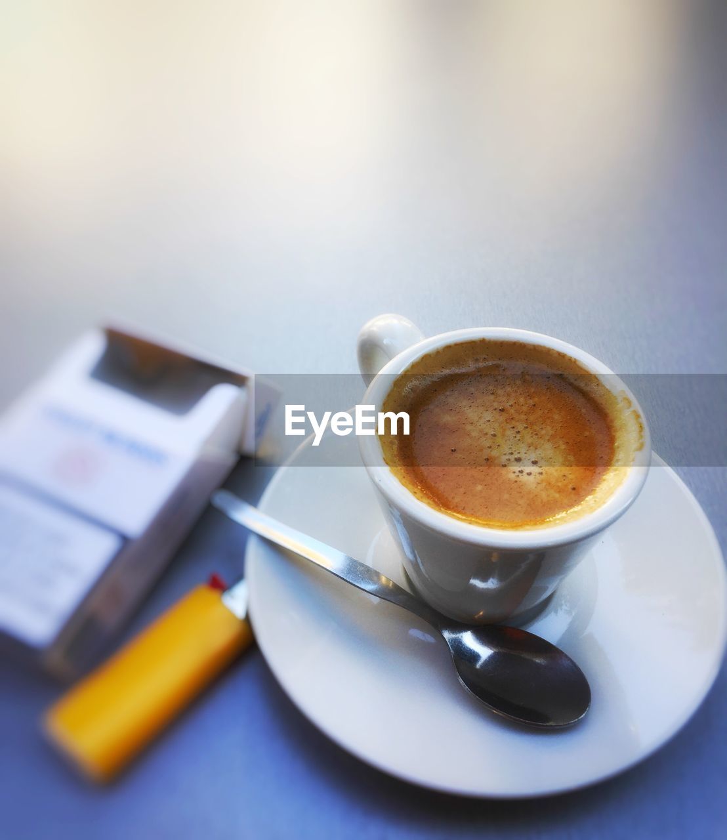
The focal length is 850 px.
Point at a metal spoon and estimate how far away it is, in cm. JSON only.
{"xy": [474, 651], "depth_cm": 21.3}
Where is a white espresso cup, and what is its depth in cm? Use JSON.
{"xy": [461, 545], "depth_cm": 19.2}
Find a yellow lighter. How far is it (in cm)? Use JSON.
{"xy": [149, 680], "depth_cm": 18.0}
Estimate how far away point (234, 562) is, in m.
0.216
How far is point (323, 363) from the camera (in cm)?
27.1
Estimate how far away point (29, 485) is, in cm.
18.5
